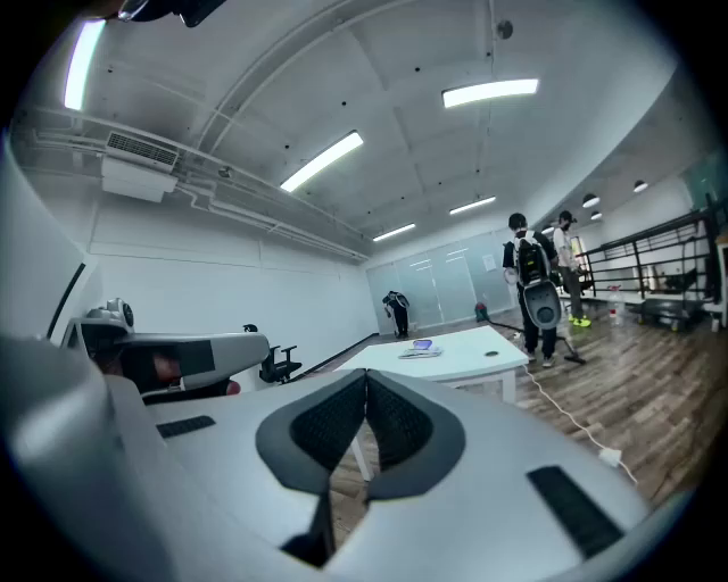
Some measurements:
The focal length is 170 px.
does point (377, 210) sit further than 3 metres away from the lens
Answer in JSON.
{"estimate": true}
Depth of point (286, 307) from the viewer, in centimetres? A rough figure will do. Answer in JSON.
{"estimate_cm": 305}
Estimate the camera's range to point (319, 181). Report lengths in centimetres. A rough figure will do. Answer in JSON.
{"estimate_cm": 315}
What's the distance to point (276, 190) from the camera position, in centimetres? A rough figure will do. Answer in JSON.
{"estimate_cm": 271}
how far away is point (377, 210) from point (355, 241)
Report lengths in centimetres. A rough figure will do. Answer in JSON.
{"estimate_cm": 140}
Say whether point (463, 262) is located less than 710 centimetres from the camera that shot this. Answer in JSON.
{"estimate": true}
